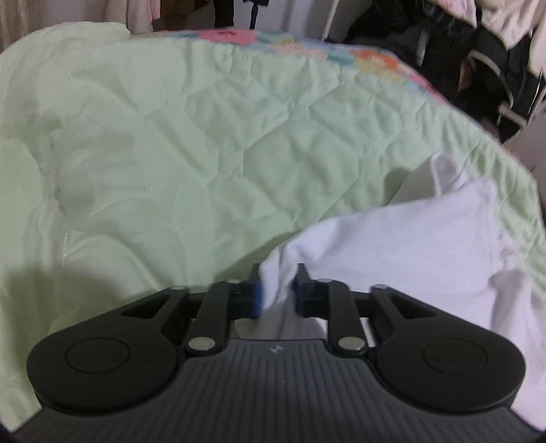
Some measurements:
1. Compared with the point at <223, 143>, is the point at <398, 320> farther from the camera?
Nope
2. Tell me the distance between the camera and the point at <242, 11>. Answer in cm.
About 66 cm
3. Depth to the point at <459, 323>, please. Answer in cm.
About 6 cm
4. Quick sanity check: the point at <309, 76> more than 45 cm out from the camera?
Nope
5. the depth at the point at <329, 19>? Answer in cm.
About 72 cm
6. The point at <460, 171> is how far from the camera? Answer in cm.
About 20 cm
